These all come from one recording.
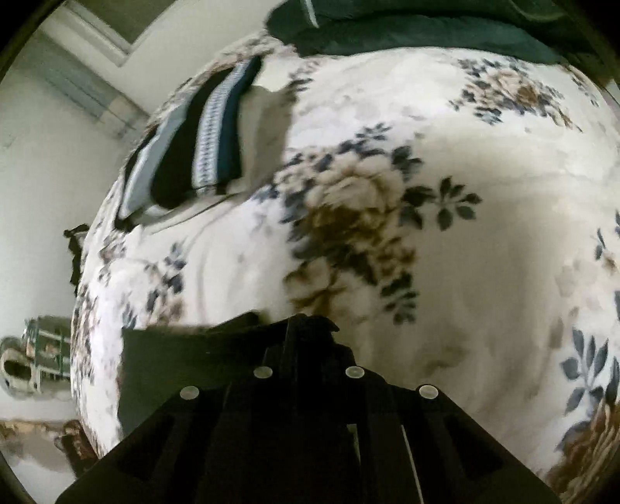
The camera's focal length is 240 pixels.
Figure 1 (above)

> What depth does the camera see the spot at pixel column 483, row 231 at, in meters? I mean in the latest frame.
0.100 metres
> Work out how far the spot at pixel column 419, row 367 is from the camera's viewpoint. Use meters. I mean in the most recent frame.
0.097 metres
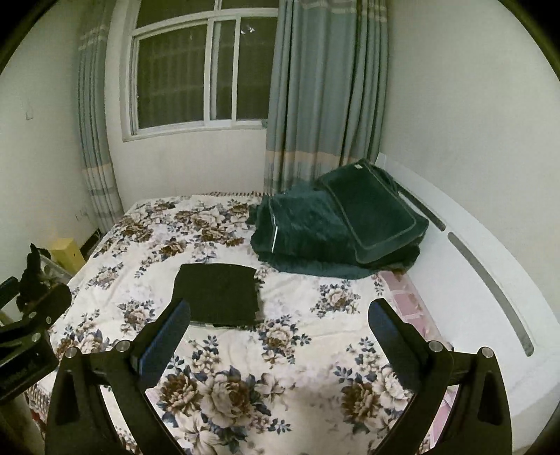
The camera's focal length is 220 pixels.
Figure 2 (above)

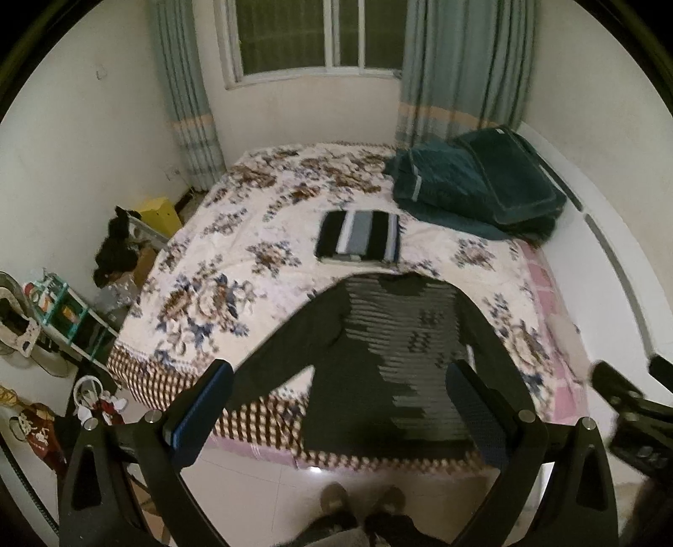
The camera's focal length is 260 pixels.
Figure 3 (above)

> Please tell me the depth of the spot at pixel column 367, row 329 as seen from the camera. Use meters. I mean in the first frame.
0.115 metres
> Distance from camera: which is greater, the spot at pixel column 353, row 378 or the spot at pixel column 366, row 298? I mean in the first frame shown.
The spot at pixel column 366, row 298
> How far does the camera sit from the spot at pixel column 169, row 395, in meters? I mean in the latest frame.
0.653 metres
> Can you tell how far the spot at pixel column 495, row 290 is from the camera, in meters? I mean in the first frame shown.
0.089 metres
